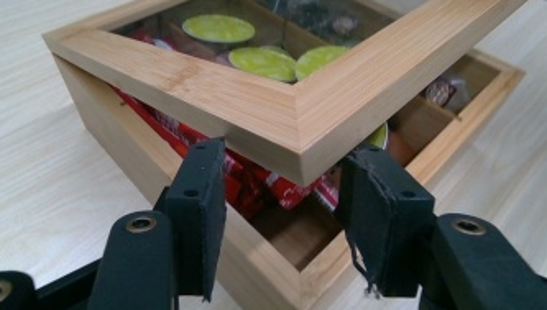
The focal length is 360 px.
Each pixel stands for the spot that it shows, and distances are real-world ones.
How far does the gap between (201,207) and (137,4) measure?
0.778 ft

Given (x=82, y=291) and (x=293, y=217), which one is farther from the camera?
(x=293, y=217)

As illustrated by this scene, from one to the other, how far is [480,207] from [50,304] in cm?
27.8

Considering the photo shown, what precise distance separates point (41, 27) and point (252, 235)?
37.8 centimetres

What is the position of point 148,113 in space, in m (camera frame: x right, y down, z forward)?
(-0.076, -0.025, 0.212)

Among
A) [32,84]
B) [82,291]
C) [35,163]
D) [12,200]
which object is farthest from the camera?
[32,84]

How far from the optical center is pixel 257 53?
0.816 feet

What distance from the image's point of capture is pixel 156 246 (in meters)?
0.062

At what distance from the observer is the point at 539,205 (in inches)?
10.56

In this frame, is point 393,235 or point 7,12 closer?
point 393,235

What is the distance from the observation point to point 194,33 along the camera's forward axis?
0.250 meters

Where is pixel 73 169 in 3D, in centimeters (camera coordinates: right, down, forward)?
(-15.0, 1.1, 25.9)

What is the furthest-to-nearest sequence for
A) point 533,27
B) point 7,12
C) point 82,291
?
point 533,27, point 7,12, point 82,291

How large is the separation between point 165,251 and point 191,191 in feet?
0.057

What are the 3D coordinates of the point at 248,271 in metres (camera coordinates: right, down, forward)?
(-0.011, 0.051, 0.156)

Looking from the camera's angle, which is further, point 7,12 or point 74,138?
point 7,12

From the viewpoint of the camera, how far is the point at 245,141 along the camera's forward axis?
0.335 ft

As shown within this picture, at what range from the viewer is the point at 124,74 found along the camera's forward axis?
165 mm

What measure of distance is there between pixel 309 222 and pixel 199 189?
17.1 centimetres

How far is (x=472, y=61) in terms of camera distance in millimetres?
258

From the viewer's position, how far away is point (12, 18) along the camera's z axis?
38.5cm

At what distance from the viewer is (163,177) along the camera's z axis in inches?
7.08
